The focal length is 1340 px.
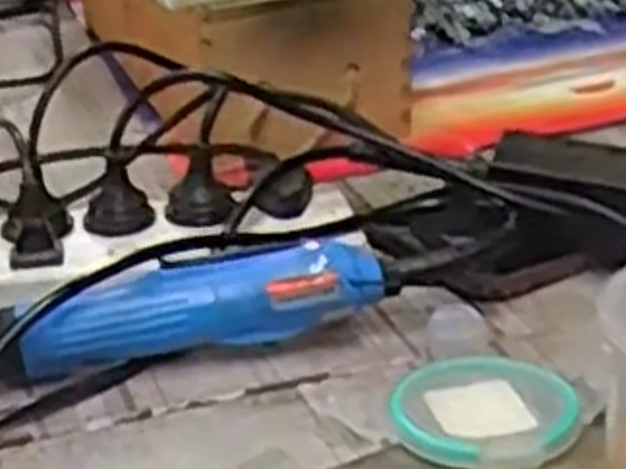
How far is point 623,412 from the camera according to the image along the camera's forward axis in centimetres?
47.0

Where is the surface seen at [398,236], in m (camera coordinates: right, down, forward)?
(0.042, 0.001, 0.695)

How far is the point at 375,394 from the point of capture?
1.866 feet

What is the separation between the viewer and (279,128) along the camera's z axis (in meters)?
0.767

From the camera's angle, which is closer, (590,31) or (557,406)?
(557,406)

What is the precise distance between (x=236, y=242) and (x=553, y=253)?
143 millimetres

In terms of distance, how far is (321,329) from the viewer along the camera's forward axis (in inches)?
23.99

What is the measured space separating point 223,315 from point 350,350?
0.061 m

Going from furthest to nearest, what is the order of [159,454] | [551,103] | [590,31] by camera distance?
[590,31]
[551,103]
[159,454]

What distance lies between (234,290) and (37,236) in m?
0.101

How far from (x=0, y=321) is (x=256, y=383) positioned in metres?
0.113

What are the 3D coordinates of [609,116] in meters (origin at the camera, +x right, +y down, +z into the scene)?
(0.169, -0.069, 0.811)

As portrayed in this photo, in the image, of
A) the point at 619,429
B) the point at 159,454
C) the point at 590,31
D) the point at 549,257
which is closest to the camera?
the point at 619,429

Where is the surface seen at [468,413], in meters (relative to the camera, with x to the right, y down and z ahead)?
(0.061, 0.072, 0.559)

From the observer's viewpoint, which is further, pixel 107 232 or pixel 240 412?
pixel 107 232

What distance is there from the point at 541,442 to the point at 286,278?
0.128 meters

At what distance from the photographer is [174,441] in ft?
1.819

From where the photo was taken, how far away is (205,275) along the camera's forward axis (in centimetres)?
59.0

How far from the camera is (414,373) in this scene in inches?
22.93

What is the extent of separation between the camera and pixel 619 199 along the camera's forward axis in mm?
630

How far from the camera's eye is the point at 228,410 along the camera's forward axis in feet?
1.878

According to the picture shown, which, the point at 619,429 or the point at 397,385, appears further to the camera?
the point at 397,385

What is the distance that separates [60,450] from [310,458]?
0.336 feet
